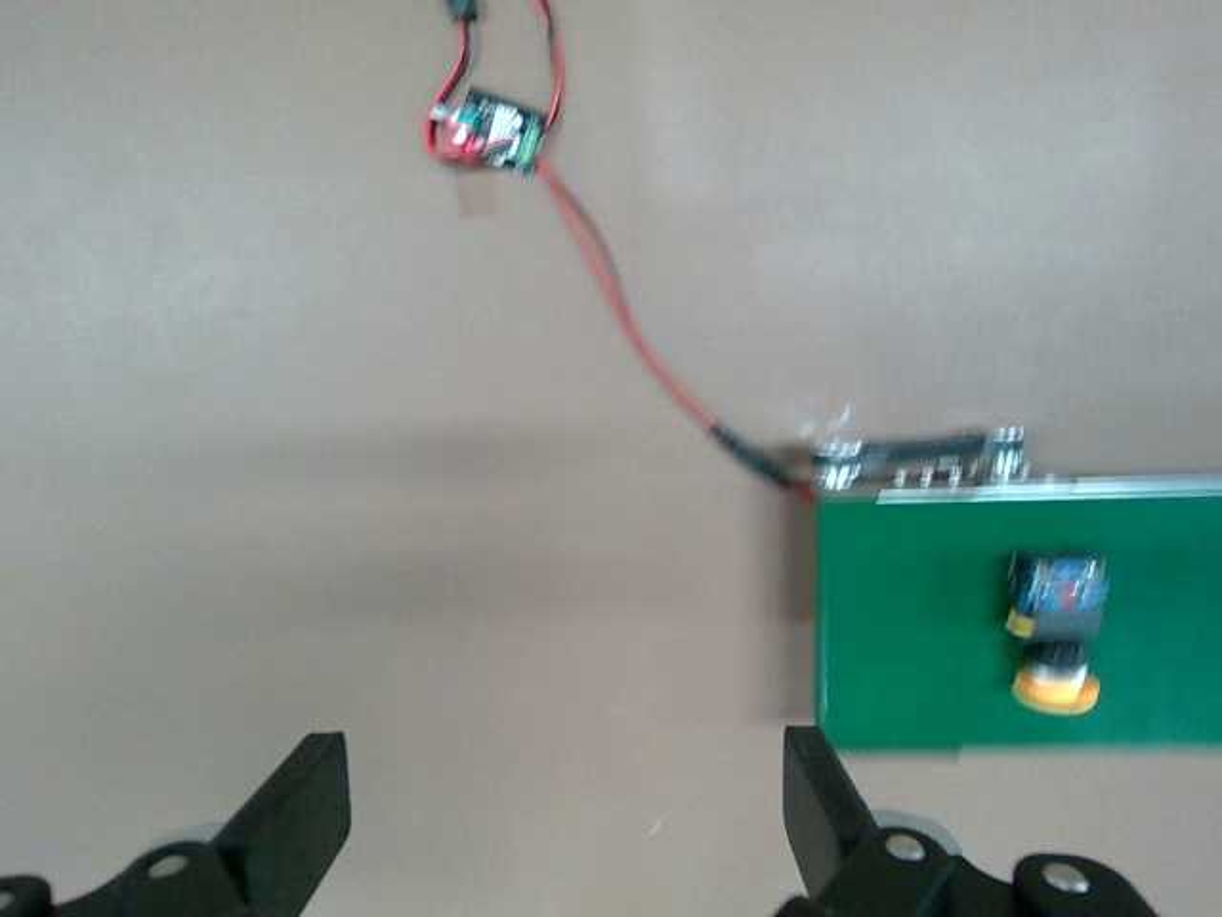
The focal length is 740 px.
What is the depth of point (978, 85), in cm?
41.2
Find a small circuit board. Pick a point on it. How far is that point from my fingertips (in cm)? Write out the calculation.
Where the fingertips would meet: at (570, 746), depth: about 16.4 cm
Small circuit board: at (493, 128), depth: about 42.4 cm
Ahead = object depth - fingertip depth = 42.4 - 16.4 = 26.0 cm
Right of the fingertips: about -6.1 cm
Down from the fingertips: about -25.7 cm
Straight-line distance = sqrt(ahead^2 + right^2 + down^2) = sqrt(26.0^2 + (-6.1)^2 + (-25.7)^2) = 37.1 cm
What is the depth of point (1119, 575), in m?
0.389
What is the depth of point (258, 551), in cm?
49.6
